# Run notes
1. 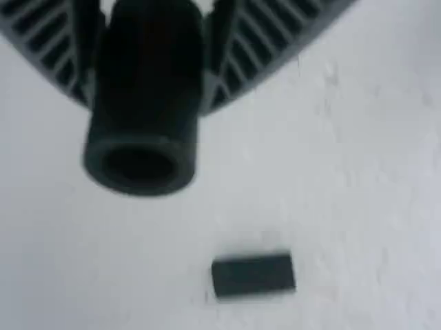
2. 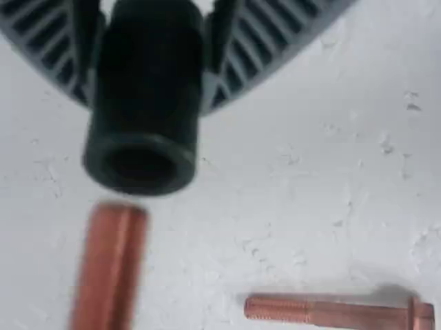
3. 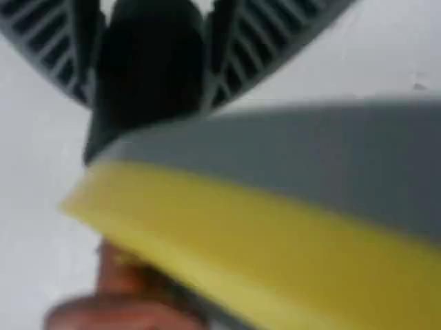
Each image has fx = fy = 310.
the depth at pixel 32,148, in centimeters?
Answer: 25.2 centimeters
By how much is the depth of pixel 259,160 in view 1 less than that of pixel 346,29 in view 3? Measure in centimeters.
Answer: 7.2 centimeters
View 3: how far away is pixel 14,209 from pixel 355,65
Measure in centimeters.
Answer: 35.3 centimeters
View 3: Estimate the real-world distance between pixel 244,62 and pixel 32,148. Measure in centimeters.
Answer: 23.9 centimeters
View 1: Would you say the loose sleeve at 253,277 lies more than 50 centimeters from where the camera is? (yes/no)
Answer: No
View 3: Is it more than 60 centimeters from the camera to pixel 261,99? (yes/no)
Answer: No
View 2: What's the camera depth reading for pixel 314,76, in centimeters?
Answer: 27.7 centimeters
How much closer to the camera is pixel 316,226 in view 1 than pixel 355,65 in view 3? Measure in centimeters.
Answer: 7.9 centimeters
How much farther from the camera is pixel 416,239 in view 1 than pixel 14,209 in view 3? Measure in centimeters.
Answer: 4.7 centimeters
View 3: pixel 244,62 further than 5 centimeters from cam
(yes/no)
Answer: Yes
